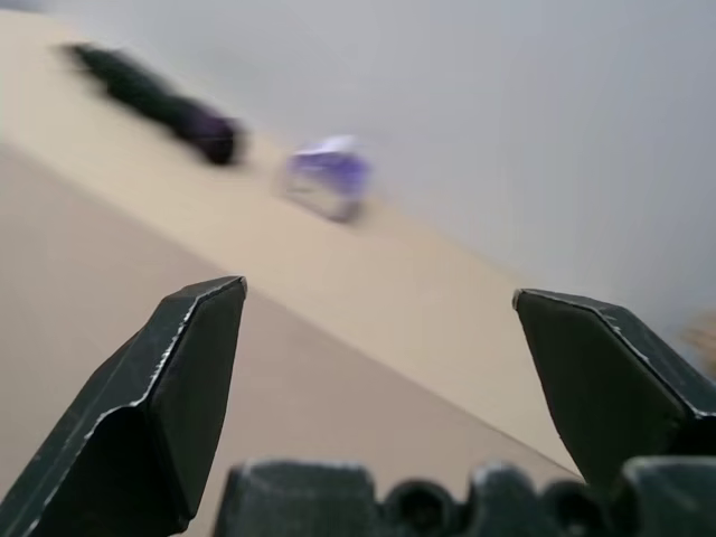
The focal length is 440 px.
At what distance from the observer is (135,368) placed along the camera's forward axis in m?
0.061

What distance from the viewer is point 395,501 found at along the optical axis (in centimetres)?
6.0

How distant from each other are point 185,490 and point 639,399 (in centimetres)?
6.8

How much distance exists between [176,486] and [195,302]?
2.8 centimetres

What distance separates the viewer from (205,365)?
0.073 meters

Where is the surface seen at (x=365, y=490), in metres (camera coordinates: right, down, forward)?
(0.002, 0.028, 0.056)

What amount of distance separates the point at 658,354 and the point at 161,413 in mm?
71

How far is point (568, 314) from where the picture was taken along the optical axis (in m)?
0.081

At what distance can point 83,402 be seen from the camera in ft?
0.191

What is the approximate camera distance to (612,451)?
70 millimetres

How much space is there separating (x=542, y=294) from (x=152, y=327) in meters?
0.076

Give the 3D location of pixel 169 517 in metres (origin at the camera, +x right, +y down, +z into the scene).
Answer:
(-0.027, 0.037, 0.065)

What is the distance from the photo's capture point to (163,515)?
64 mm

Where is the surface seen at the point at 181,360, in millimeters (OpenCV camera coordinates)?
(-25, 14, 65)

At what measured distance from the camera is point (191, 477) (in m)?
0.067

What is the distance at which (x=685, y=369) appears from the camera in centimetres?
6.3
